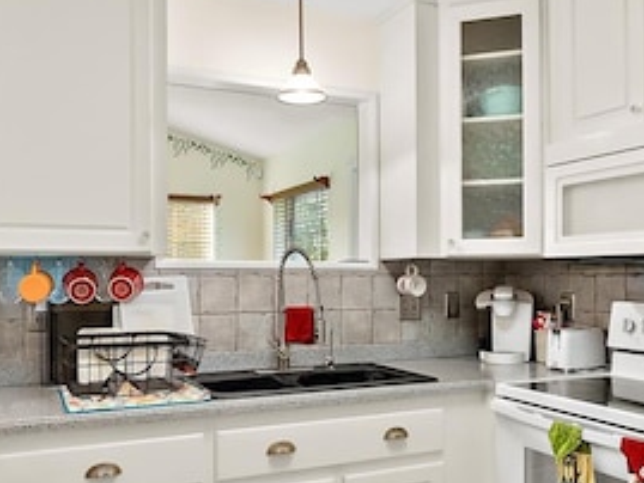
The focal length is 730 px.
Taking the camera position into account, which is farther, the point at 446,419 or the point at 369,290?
the point at 369,290

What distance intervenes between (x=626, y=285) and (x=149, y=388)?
1725mm

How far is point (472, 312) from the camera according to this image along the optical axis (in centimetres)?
315

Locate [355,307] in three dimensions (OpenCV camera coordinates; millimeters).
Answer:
(140, 271, 2935)

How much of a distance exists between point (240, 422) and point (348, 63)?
1.58 meters

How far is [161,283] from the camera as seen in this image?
2.56 meters

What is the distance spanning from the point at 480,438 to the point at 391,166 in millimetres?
1130

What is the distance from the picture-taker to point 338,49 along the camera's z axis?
2.99 meters

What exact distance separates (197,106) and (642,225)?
64.2 inches

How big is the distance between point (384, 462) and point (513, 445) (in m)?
0.42

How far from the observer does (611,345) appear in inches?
97.6

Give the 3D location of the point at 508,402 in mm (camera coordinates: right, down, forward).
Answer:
(599, 519, 2273)

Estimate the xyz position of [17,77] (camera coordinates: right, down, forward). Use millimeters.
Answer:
(-863, -462, 2163)

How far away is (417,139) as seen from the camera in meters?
2.81

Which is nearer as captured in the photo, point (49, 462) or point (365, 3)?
point (49, 462)

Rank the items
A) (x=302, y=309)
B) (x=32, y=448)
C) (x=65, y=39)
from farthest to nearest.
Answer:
(x=302, y=309), (x=65, y=39), (x=32, y=448)

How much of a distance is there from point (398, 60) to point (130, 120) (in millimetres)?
1143

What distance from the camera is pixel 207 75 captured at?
9.09 feet

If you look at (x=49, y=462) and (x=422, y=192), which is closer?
(x=49, y=462)

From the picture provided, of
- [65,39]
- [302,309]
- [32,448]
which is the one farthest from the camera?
[302,309]

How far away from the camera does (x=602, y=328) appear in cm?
270

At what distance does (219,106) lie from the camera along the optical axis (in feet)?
9.31

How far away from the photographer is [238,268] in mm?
2742
